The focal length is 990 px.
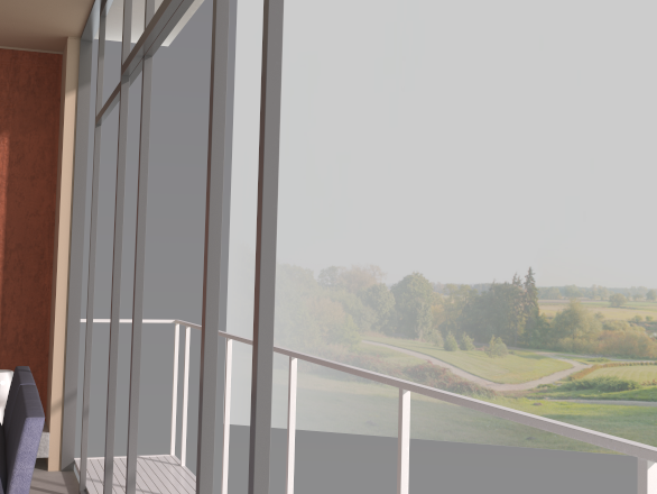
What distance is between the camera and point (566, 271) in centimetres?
2261

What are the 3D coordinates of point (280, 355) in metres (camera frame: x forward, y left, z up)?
(25.09, 1.18, -2.70)

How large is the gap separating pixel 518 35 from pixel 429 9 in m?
2.32

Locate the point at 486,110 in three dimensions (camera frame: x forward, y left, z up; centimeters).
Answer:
(2342, -375, 324)

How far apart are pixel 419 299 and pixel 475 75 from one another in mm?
5511

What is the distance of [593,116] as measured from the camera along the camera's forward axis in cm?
2250

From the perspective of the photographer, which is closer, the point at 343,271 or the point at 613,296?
the point at 613,296

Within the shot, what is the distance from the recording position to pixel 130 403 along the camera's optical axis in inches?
169

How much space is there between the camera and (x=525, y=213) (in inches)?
905

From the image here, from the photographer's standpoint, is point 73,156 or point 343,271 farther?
point 343,271

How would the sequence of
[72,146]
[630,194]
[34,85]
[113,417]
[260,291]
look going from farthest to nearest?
[630,194] → [34,85] → [72,146] → [113,417] → [260,291]

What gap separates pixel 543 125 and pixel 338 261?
19.6 ft

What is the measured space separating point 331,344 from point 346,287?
4.71 ft

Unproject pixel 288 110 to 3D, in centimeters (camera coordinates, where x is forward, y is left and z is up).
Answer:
(2527, 101, 347)

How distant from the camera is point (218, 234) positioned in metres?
2.69

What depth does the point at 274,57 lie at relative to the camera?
7.58ft

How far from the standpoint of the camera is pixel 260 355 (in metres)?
2.29

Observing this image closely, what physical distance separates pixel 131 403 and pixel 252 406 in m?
2.12

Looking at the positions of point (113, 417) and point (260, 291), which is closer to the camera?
point (260, 291)

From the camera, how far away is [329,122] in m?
24.9

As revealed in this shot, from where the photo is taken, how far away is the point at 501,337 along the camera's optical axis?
23.1 metres

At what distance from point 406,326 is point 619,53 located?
807 cm

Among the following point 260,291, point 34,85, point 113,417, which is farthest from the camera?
point 34,85
